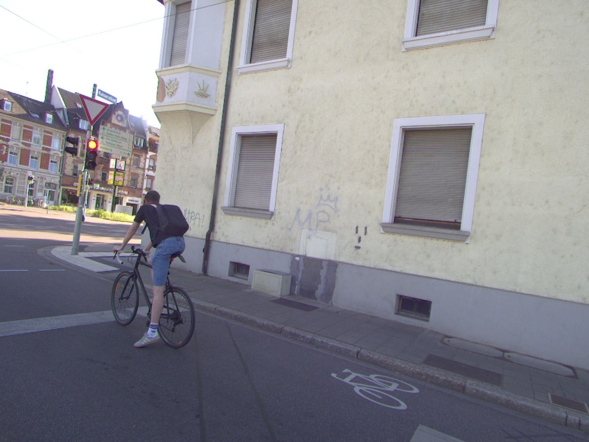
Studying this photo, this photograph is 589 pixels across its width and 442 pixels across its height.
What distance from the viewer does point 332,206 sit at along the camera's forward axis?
7.42 m

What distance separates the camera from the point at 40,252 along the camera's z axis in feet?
33.6

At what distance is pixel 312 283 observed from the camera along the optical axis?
7433 millimetres

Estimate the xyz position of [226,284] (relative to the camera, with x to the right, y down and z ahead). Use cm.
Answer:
(-154, 137, 817)

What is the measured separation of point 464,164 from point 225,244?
5.44 metres

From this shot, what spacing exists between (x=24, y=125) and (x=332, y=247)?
58.8 meters

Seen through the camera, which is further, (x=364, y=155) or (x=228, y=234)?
(x=228, y=234)

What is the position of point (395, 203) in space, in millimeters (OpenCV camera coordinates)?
(1925, -312, 6883)

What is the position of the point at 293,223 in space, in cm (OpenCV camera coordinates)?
(-1, 4, 785)

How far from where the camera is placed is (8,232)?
13434 mm

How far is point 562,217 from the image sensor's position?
5.46m

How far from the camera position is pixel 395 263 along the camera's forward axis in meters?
6.68

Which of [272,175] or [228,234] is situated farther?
[228,234]

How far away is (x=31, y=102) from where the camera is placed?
54362 mm

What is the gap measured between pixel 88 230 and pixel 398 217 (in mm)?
17977

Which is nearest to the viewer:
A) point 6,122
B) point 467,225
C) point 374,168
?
point 467,225

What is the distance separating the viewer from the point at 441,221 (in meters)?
6.50

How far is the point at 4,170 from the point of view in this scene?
4855 centimetres

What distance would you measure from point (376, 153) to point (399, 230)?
1.52m

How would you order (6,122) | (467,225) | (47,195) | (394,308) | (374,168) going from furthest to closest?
(47,195)
(6,122)
(374,168)
(394,308)
(467,225)

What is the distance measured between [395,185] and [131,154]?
8138 millimetres

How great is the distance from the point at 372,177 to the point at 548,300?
3.41 metres

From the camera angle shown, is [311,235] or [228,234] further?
[228,234]
